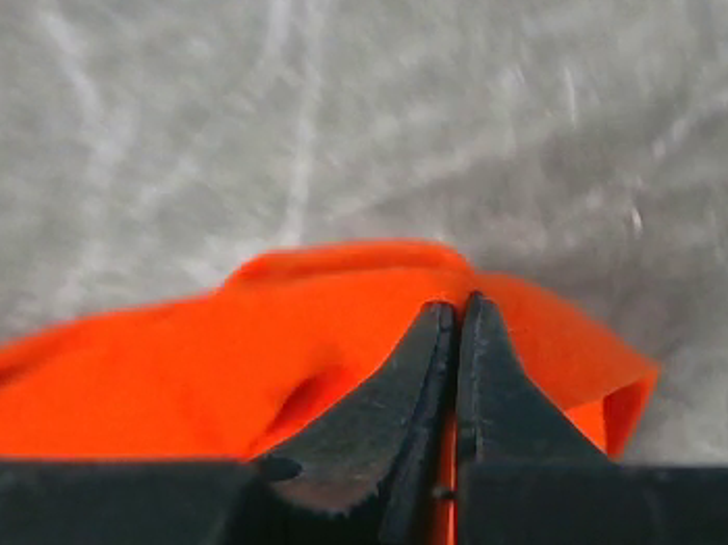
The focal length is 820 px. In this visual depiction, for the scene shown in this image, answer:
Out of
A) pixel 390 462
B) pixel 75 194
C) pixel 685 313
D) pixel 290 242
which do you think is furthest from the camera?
pixel 75 194

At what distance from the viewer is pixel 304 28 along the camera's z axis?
1.279ft

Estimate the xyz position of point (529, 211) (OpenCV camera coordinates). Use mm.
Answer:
(72, -27, 349)

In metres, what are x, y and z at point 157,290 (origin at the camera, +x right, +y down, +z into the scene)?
(-0.096, 0.008, 0.408)

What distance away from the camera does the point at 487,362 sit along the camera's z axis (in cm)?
10.7

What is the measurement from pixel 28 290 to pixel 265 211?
0.429 feet

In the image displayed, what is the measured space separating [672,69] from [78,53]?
293mm

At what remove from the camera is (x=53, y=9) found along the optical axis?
438 millimetres

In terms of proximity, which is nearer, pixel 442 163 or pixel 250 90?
pixel 442 163

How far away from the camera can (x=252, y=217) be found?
39.3cm

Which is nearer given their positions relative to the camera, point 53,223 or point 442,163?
point 442,163

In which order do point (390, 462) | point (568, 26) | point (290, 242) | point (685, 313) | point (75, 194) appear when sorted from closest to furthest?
1. point (390, 462)
2. point (685, 313)
3. point (568, 26)
4. point (290, 242)
5. point (75, 194)

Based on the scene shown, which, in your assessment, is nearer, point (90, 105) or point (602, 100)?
point (602, 100)

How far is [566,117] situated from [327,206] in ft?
0.380

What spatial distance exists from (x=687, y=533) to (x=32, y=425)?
0.407 m

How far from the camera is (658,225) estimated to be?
1.081 feet

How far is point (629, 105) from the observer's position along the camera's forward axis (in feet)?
1.102

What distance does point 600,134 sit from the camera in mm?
340

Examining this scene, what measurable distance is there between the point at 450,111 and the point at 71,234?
7.80 inches

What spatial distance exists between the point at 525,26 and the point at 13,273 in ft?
0.916

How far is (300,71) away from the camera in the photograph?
0.389 meters

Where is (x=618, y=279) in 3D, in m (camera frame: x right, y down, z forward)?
(0.107, 0.003, 0.334)

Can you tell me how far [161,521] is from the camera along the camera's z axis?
35 millimetres
